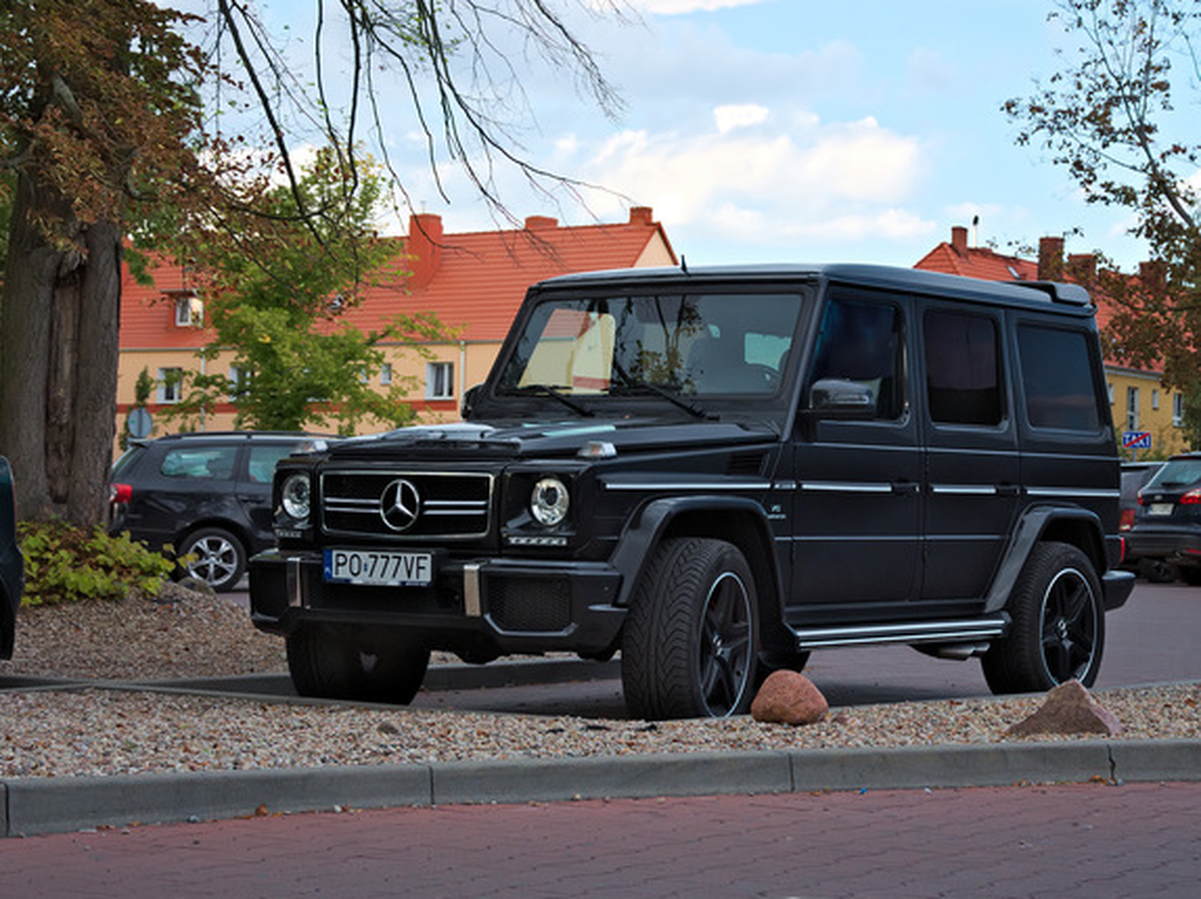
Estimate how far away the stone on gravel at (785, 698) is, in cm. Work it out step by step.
Edge pixels: (750, 707), (829, 707)
Real span: about 32.9 cm
Span in pixels = 829 - 750 = 79 px
Focal length: about 2050 px
Distance from the camera = focal length * real span / span in pixels = 2050 * 32.9 / 79 = 853.7 cm
